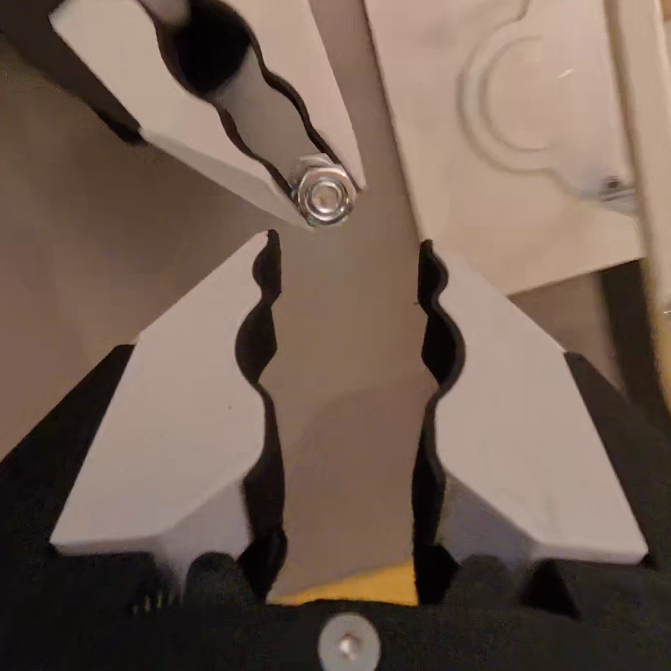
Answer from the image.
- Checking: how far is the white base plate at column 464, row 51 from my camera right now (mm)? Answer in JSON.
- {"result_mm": 291}
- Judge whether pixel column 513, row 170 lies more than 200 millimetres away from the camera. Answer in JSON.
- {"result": true}
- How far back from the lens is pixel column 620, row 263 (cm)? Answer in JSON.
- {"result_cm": 32.7}
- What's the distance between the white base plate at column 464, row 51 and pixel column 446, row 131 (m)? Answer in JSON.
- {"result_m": 0.048}
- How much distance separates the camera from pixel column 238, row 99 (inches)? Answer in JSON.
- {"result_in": 11.5}
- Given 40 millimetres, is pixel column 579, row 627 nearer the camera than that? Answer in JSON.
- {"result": false}
